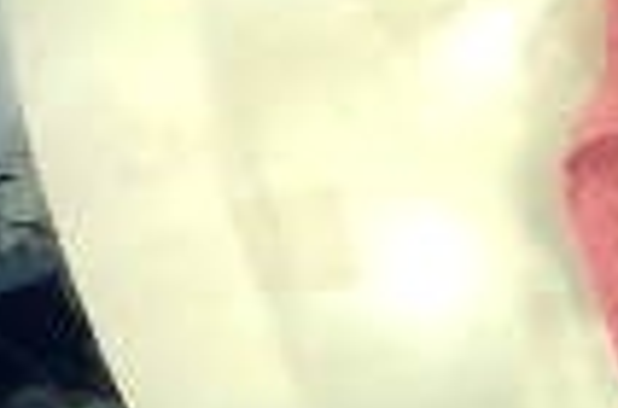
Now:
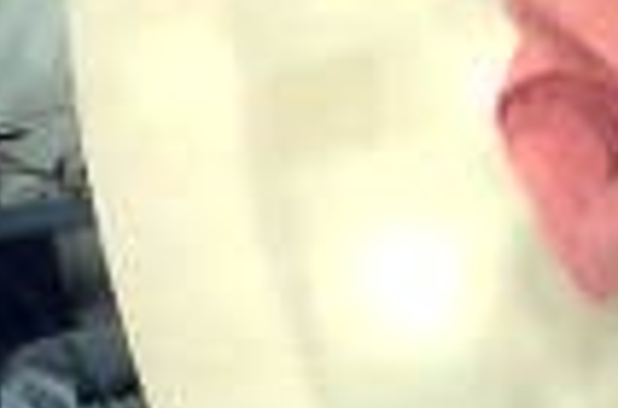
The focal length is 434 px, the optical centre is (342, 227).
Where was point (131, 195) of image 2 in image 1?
[117, 314]
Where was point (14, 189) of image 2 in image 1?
[9, 231]
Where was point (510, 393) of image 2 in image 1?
out of view
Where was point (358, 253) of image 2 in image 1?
[346, 388]
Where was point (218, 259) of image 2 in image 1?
[212, 382]
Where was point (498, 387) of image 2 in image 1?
out of view
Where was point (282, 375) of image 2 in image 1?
out of view
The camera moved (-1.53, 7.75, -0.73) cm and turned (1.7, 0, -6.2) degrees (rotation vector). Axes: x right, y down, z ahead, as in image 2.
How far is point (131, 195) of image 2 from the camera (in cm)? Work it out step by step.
Same point in image 1: (117, 314)
Lens distortion: too large to triangulate
Estimated depth ≈ 29.7 cm
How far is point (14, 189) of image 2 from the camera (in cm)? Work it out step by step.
Same point in image 1: (9, 231)
Lens distortion: too large to triangulate
Estimated depth ≈ 171.5 cm
